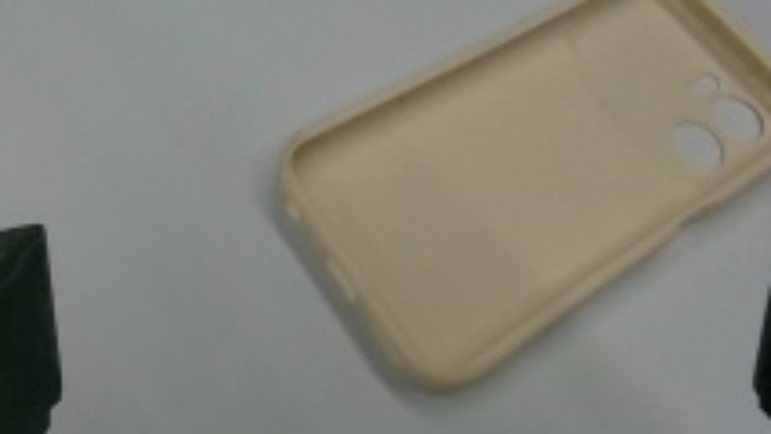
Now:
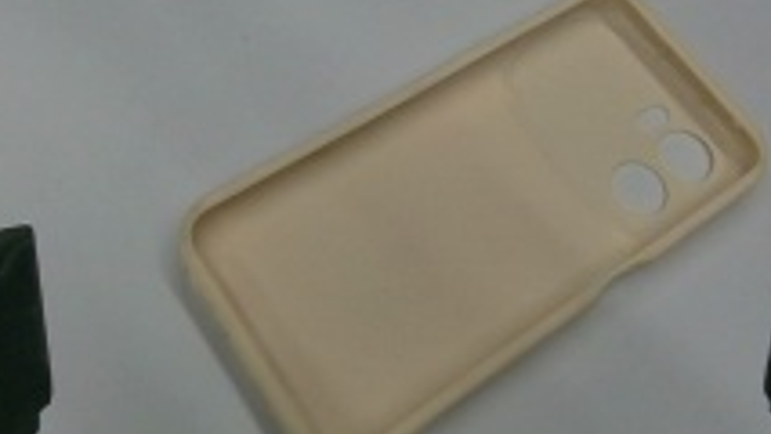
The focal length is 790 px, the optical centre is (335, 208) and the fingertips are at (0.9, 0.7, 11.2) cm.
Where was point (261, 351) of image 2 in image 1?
[359, 272]
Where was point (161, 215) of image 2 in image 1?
[258, 146]
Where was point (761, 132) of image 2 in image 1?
out of view
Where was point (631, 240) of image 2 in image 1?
[694, 190]
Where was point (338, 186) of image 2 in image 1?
[424, 127]
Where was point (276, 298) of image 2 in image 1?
[372, 225]
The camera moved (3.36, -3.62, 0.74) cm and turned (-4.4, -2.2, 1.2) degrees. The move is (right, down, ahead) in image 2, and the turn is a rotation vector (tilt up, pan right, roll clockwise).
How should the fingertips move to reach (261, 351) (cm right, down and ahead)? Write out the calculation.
Same point in image 1: (359, 272)
Lens distortion: small
Without the rotation = (359, 272) rotated by (4.4, 2.2, -1.2) degrees = (390, 210)
Parallax in y = 210 - 351 = -141 px
Pixels from centre = 210 - 208 = 2 px
Depth = (focal length × move down - pixels from centre × move ahead) / parallax = (790 × (-3.62) - 2 × 0.74) / (-141) = (-2859.8 - 1.48) / (-141) = -2861.28 / (-141) = 20.3 cm
Right of the camera = (x - centre x) × depth / focal length = (261 - 335) × 20.3 / 790 = -1.9 cm
Down from the camera = (y - centre y) × depth / focal length = (351 - 208) × 20.3 / 790 = 3.7 cm
Offset = (right, down, depth) - fingertips = (-1.9, 3.7, 20.3) - (0.9, 0.7, 11.2) = (-2.8, 3.0, 9.1) cm
Is that point where the fingertips would close? no
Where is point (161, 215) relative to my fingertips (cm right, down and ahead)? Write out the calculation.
Same point in image 1: (258, 146)
Lens distortion: small
Without the rotation = (258, 146) rotated by (4.4, 2.2, -1.2) degrees = (286, 86)
Parallax in y = 86 - 215 = -129 px
Pixels from centre = 86 - 208 = -122 px
Depth = (focal length × move down - pixels from centre × move ahead) / parallax = (790 × (-3.62) - (-122) × 0.74) / (-129) = (-2859.8 - (-90.28)) / (-129) = -2769.52 / (-129) = 21.5 cm
Right of the camera = (x - centre x) × depth / focal length = (161 - 335) × 21.5 / 790 = -4.7 cm
Down from the camera = (y - centre y) × depth / focal length = (215 - 208) × 21.5 / 790 = 0.2 cm
Offset = (right, down, depth) - fingertips = (-4.7, 0.2, 21.5) - (0.9, 0.7, 11.2) = (-5.6, -0.5, 10.3) cm
Is that point where the fingertips would close? no
